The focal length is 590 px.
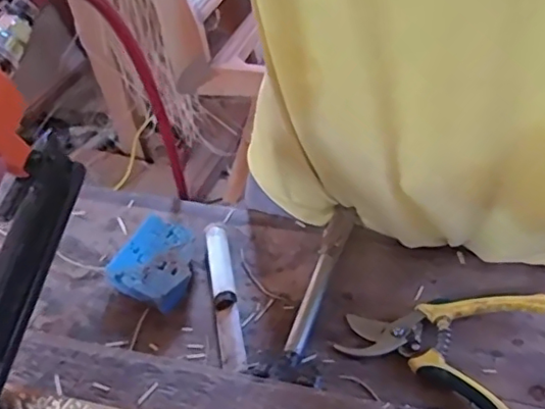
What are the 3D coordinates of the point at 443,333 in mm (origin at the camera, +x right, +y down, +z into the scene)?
(155, 116, 509)

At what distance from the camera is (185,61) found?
1670 mm

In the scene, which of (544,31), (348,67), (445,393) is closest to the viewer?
(544,31)

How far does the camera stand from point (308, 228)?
2.132 feet

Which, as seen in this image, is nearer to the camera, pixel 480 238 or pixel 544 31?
pixel 544 31

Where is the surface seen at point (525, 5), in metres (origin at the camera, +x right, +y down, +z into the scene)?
(0.095, -0.074, 0.218)

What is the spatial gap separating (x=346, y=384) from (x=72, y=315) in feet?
0.935

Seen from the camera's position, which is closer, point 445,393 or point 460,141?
point 460,141

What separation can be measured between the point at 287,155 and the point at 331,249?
0.104m

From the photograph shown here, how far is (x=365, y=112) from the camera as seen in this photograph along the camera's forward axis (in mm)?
334

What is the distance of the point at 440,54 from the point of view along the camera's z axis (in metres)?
0.259

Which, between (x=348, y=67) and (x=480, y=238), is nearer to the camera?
(x=348, y=67)

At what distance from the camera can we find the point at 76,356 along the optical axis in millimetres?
472

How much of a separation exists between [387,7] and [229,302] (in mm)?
383

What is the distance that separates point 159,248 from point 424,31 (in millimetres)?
434

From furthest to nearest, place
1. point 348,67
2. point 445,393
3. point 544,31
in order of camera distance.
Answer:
point 445,393
point 348,67
point 544,31

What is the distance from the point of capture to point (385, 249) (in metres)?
0.617

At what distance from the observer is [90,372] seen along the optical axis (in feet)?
1.493

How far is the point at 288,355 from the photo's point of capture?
51.9 cm

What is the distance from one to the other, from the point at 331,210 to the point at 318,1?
1.290 ft

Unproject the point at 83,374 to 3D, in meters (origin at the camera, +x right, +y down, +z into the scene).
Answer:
(-0.140, 0.129, 0.454)

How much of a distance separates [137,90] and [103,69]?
0.112m

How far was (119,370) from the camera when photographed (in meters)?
0.454
